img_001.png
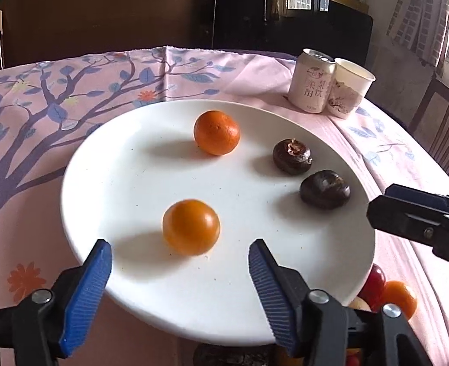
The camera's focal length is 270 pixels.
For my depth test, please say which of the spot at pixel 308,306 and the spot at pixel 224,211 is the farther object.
The spot at pixel 224,211
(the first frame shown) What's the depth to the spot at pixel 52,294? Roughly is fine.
7 cm
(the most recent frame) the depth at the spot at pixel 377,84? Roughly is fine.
133 cm
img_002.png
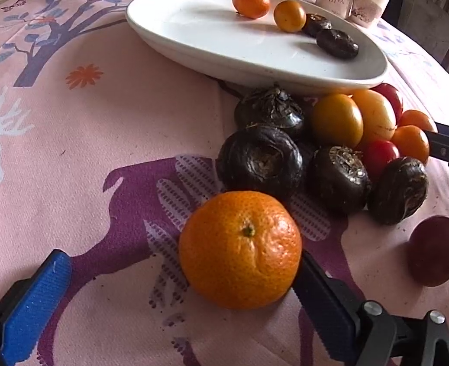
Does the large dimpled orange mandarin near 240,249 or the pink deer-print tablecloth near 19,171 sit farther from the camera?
The pink deer-print tablecloth
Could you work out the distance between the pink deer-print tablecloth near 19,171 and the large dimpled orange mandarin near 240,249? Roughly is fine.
14 cm
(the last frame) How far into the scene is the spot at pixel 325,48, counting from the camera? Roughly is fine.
24 cm
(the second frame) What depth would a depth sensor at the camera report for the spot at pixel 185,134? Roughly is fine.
16 cm
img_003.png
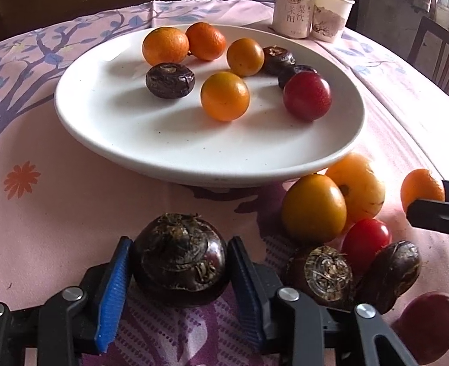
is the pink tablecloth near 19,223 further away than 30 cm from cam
Nope
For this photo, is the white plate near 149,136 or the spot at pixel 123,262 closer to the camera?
The spot at pixel 123,262
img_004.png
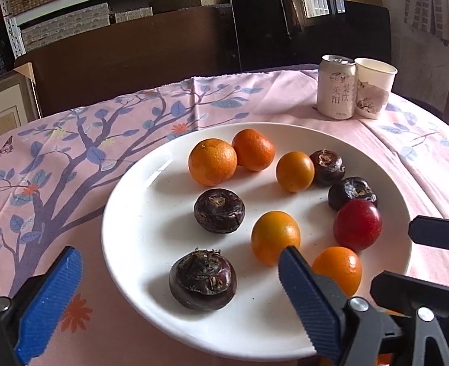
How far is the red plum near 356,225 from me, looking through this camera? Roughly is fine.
18 cm
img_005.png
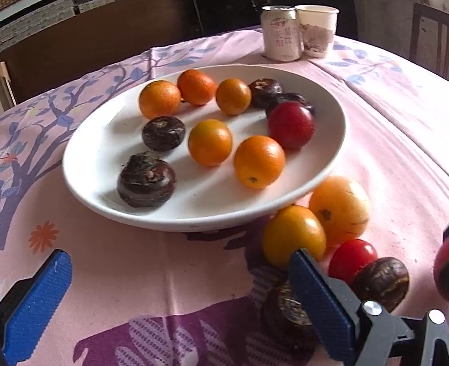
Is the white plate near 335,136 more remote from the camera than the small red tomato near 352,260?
Yep
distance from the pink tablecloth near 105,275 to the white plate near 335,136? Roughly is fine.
19 cm
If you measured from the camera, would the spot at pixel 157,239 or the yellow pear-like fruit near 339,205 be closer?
The yellow pear-like fruit near 339,205
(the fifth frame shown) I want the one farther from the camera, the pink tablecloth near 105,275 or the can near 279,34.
The can
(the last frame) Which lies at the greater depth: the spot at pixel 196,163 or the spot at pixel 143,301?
The spot at pixel 196,163
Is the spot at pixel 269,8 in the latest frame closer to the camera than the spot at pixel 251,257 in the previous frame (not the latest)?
Nope
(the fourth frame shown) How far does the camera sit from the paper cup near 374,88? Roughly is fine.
34 cm
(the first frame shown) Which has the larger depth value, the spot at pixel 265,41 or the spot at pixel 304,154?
The spot at pixel 265,41
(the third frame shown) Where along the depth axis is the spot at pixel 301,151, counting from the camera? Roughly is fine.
18 cm
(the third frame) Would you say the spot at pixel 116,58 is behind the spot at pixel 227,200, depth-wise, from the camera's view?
Yep
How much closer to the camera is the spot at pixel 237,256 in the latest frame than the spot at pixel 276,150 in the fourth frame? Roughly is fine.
13 cm
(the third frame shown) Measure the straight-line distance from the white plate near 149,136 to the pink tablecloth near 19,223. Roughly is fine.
11 cm
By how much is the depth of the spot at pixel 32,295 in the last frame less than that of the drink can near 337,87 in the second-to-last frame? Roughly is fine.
28 cm
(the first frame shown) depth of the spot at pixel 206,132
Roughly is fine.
25 cm
